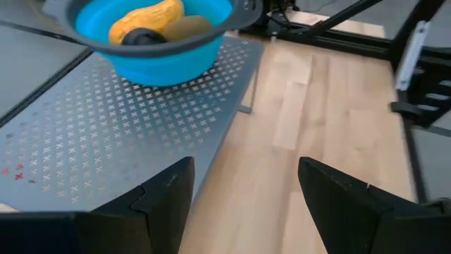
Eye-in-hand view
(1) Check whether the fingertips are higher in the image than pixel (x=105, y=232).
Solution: Yes.
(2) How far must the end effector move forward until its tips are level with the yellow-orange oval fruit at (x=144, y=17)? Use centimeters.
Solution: Depth-wise, along the approach, the yellow-orange oval fruit at (x=144, y=17) lies in front of the fingers by 21.7 centimeters.
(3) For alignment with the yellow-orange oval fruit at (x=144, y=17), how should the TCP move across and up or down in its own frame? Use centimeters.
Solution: The in-plane displacement from the gripper axis to the yellow-orange oval fruit at (x=144, y=17) amounts to 11.5 centimeters to the left and 9.0 centimeters up.
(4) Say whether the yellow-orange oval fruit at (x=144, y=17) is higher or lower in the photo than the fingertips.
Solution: The yellow-orange oval fruit at (x=144, y=17) is higher in the photo.
